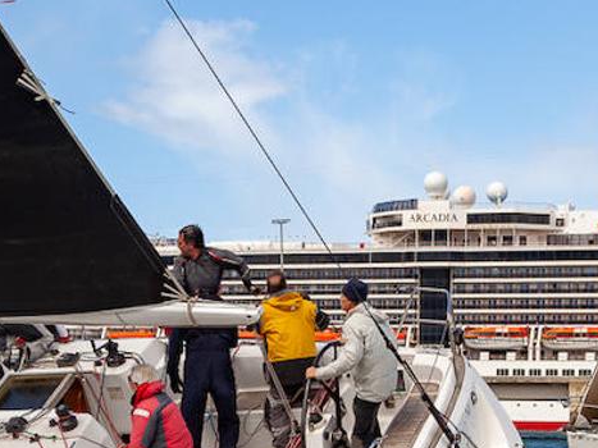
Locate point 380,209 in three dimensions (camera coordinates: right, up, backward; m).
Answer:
(4.17, 0.75, -64.71)

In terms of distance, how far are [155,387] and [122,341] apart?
7.20 ft

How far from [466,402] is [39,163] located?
3.83 m

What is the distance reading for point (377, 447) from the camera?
848 centimetres

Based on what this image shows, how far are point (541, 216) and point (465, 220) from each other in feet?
11.8

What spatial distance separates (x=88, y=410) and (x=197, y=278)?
1220 mm

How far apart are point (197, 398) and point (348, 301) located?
131 centimetres

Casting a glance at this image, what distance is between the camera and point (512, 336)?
55.2 metres

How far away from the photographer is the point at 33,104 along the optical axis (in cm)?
865

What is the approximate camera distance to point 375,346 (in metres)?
8.63

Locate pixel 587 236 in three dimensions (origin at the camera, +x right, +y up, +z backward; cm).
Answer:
(1325, -56, -5850)

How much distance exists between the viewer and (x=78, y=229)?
887 centimetres

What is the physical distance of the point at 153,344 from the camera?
1032cm

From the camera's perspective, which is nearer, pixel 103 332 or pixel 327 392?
pixel 327 392

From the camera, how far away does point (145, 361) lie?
32.1 ft

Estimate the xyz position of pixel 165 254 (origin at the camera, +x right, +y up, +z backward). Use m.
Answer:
(-6.25, -1.41, -59.88)

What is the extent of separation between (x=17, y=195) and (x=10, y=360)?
4.65 ft

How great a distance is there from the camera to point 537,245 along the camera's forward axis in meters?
59.4

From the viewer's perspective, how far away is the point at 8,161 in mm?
8768

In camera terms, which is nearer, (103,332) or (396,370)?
(396,370)

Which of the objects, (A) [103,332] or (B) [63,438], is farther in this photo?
(A) [103,332]
